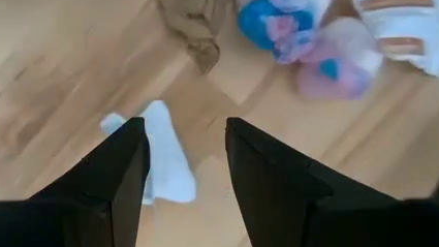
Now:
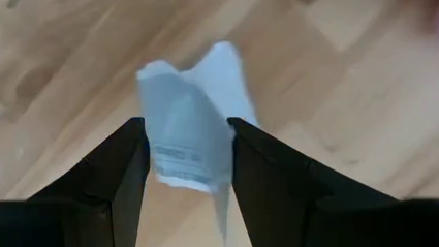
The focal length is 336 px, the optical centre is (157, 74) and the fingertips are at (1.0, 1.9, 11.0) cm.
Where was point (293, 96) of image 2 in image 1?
[208, 137]
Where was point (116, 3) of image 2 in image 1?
[85, 76]
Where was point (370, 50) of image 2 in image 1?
[258, 103]
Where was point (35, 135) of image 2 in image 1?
[28, 169]
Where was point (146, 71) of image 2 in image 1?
[106, 120]
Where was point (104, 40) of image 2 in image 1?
[77, 101]
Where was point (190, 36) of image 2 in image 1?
[135, 97]
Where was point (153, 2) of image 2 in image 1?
[110, 75]
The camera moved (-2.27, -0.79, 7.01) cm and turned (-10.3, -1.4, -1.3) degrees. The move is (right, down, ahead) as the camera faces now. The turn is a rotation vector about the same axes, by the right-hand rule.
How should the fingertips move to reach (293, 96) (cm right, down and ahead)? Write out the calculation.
Match in image 1: (208, 137)
Lens distortion: small
Corrected for the turn = (208, 137) rotated by (10.3, 1.4, 1.3) degrees = (215, 77)
Disparity in x = 215 - 293 = -78 px
Pixels from centre = 215 - 157 = 58 px
Depth = (focal length · move right - pixels from centre · move ahead) / disparity = (336 · (-2.27) - 58 · 7.01) / (-78) = (-762.72 - 406.58) / (-78) = -1169.3 / (-78) = 15.0 cm
Right of the camera = (x - centre x) · depth / focal length = (293 - 157) · 15.0 / 336 = 6.1 cm
Down from the camera = (y - centre y) · depth / focal length = (96 - 74) · 15.0 / 336 = 1.0 cm
Offset = (right, down, depth) - fingertips = (6.1, 1.0, 15.0) - (1.0, 1.9, 11.0) = (5.1, -0.9, 4.0) cm
Between the fingers? no
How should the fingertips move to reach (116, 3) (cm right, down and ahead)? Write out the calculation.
Match in image 1: (85, 76)
Lens distortion: small
Corrected for the turn = (85, 76) rotated by (10.3, 1.4, 1.3) degrees = (93, 14)
Disparity in x = 93 - 116 = -23 px
Pixels from centre = 93 - 157 = -64 px
Depth = (focal length · move right - pixels from centre · move ahead) / disparity = (336 · (-2.27) - (-64) · 7.01) / (-23) = (-762.72 - (-448.64)) / (-23) = -314.08 / (-23) = 13.7 cm
Right of the camera = (x - centre x) · depth / focal length = (116 - 157) · 13.7 / 336 = -1.7 cm
Down from the camera = (y - centre y) · depth / focal length = (3 - 74) · 13.7 / 336 = -2.9 cm
Offset = (right, down, depth) - fingertips = (-1.7, -2.9, 13.7) - (1.0, 1.9, 11.0) = (-2.7, -4.8, 2.7) cm
Between the fingers? no
